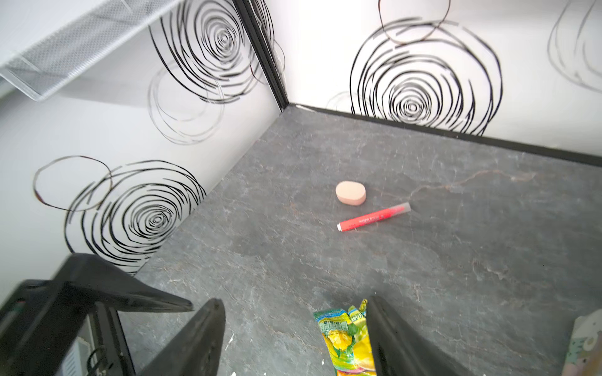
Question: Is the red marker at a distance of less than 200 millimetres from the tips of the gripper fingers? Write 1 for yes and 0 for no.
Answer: 0

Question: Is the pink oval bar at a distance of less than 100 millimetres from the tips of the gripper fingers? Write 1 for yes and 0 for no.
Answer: 0

